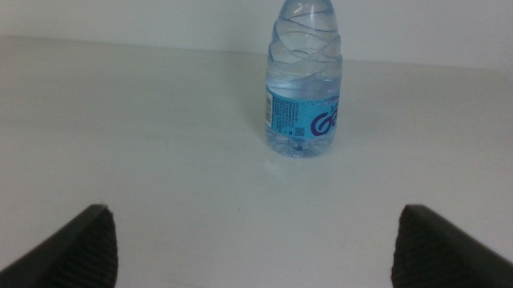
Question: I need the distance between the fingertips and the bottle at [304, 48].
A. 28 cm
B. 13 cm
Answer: A. 28 cm

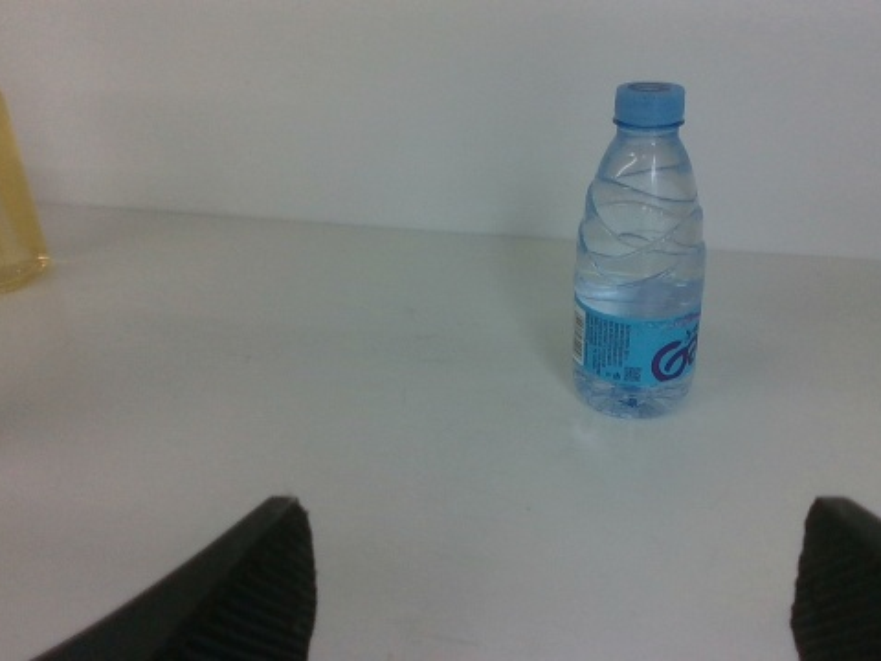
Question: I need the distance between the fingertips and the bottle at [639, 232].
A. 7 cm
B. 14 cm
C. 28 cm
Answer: C. 28 cm

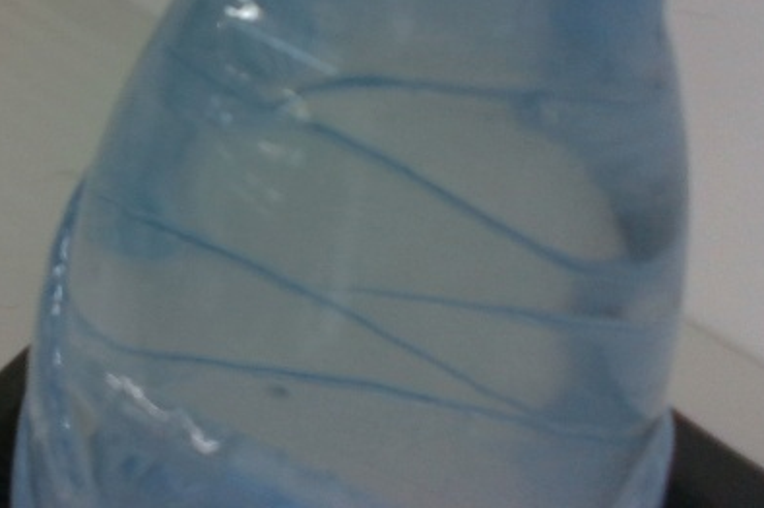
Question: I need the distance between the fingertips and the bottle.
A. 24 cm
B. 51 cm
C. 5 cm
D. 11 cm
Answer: A. 24 cm

